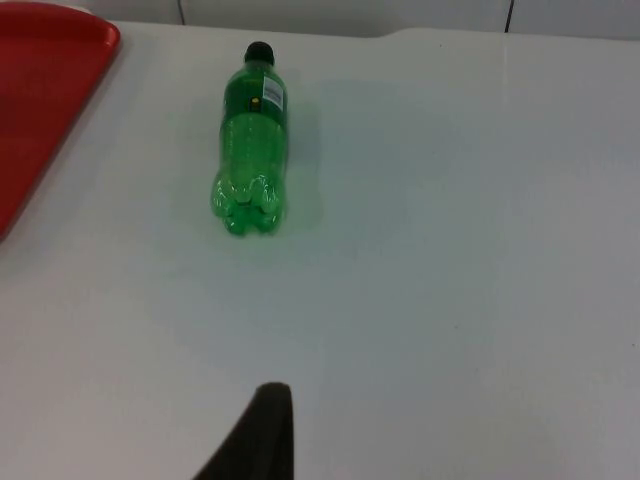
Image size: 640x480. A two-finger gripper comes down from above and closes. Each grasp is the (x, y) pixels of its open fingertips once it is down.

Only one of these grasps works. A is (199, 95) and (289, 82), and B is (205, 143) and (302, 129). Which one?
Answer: B

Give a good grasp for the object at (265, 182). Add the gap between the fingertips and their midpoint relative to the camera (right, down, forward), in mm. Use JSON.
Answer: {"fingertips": [[210, 146], [297, 144]], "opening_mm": 80, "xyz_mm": [-59, -102, 554]}

